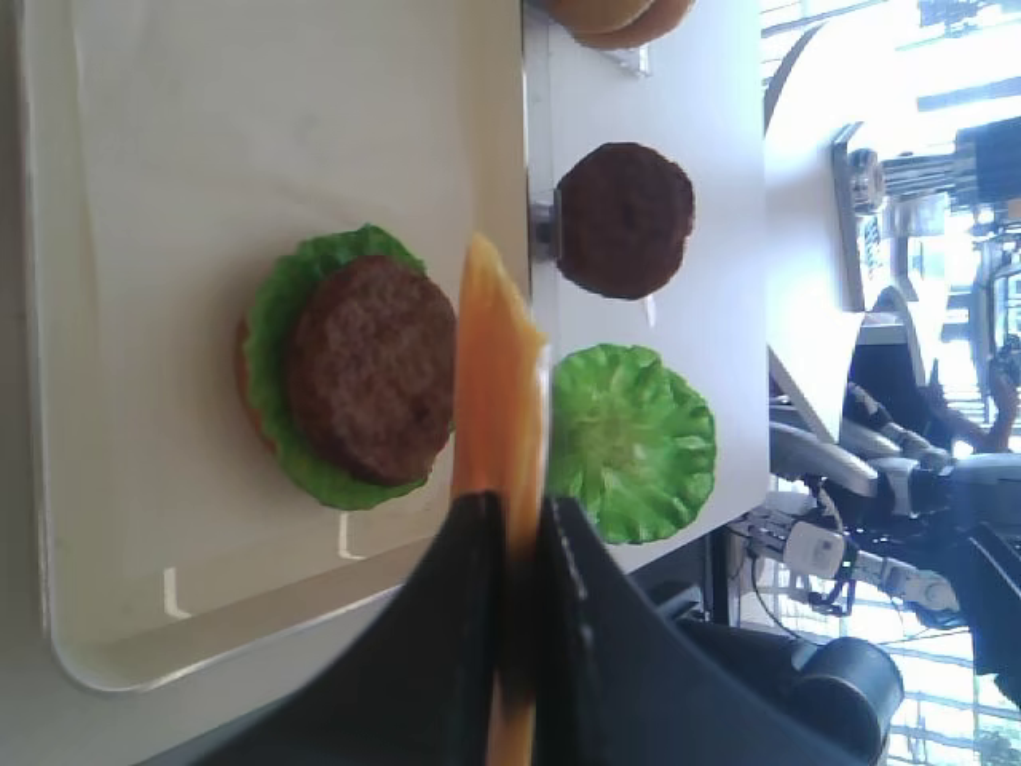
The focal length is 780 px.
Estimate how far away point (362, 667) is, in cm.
7.2
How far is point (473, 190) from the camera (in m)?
0.43
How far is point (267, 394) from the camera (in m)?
0.29
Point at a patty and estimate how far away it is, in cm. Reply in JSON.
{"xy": [370, 355], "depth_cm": 30.6}
